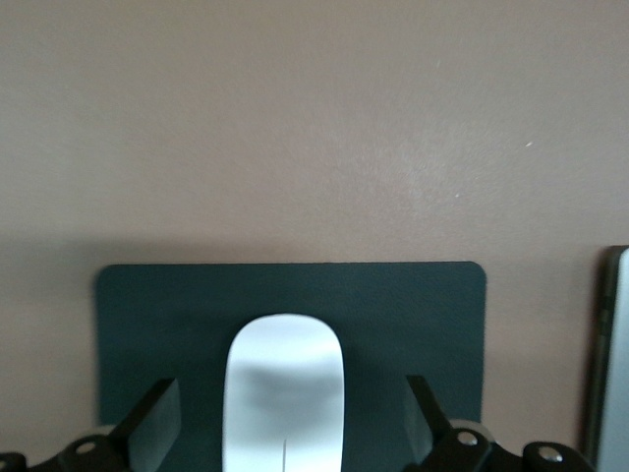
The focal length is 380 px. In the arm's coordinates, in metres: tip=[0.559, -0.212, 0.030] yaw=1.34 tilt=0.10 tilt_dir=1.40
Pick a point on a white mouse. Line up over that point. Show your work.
White mouse: pixel (285, 383)
Going straight down, the gripper lands at: (291, 362)
Offset right in the image ≈ -0.004 m
Offset up in the image ≈ -0.010 m
Image right, in the arm's axes = (cos(yaw), sin(yaw)) = (cos(1.34), sin(1.34)) = (0.229, 0.973)
Image up, in the arm's axes = (-sin(yaw), cos(yaw)) = (-0.973, 0.229)
Move = offset right × image right + offset up × image up = -0.004 × (0.229, 0.973) + (-0.010) × (-0.973, 0.229) = (0.009, -0.006) m
Target = tip + move = (0.559, -0.212) + (0.009, -0.006) = (0.568, -0.218) m
Distance to move = √(0.009² + (-0.006)²) = 0.011 m
Lined up before the move (within 0.02 m)? 0.011 < 0.02, so yes
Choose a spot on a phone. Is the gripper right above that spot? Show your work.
Phone: pixel (605, 444)
Going straight down, the gripper lands at: (291, 362)
Offset right in the image ≈ 0.176 m
Offset up in the image ≈ -0.062 m
Image right, in the arm's axes = (cos(yaw), sin(yaw)) = (cos(1.34), sin(1.34)) = (0.229, 0.973)
Image up, in the arm's axes = (-sin(yaw), cos(yaw)) = (-0.973, 0.229)
Move = offset right × image right + offset up × image up = 0.176 × (0.229, 0.973) + (-0.062) × (-0.973, 0.229) = (0.101, 0.157) m
Target = tip + move = (0.559, -0.212) + (0.101, 0.157) = (0.660, -0.055) m
Distance to move = √(0.101² + 0.157²) = 0.187 m
Lined up (within 0.02 m)? 0.187 ≥ 0.02, so no
